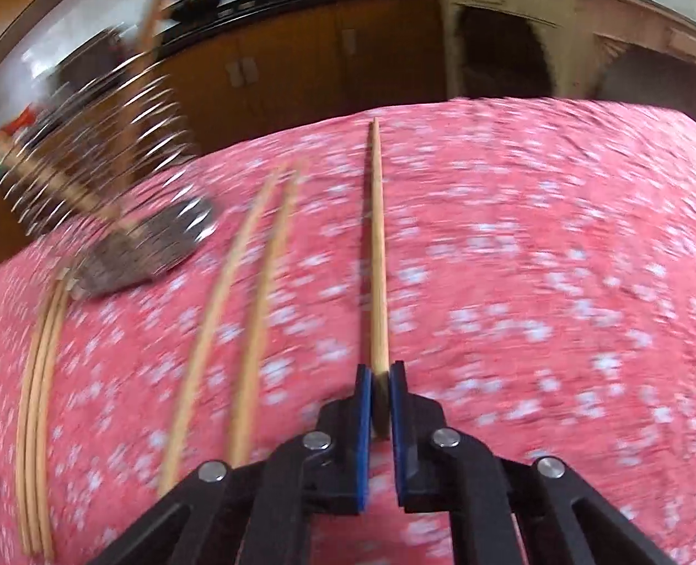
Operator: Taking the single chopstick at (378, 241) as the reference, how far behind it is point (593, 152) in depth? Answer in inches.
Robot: approx. 1.5 inches
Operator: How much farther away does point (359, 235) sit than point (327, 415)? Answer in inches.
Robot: approx. 3.5 inches
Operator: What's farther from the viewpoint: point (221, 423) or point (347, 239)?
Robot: point (347, 239)
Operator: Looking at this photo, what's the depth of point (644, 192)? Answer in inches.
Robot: approx. 6.6 inches
